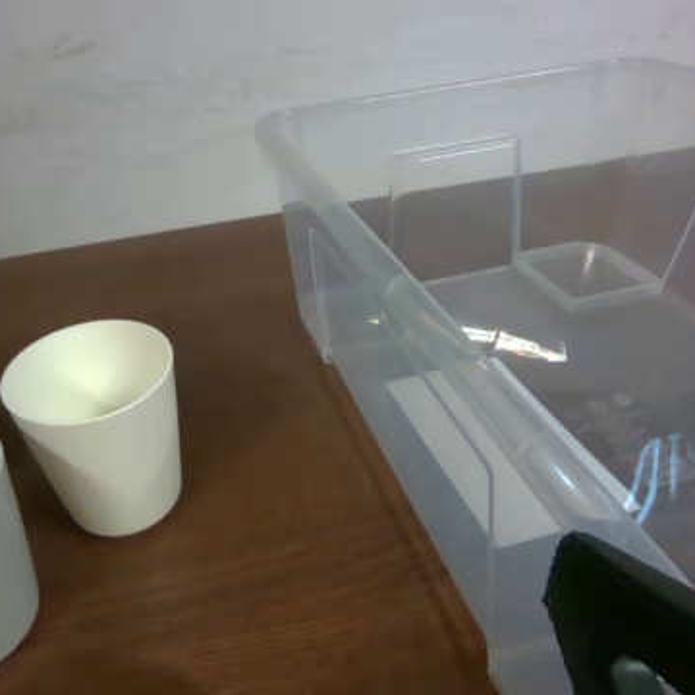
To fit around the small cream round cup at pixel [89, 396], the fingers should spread 64mm.
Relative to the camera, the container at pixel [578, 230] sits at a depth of 481mm.
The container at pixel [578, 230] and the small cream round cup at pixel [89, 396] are 387mm apart.
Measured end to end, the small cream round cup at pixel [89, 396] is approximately 99mm.
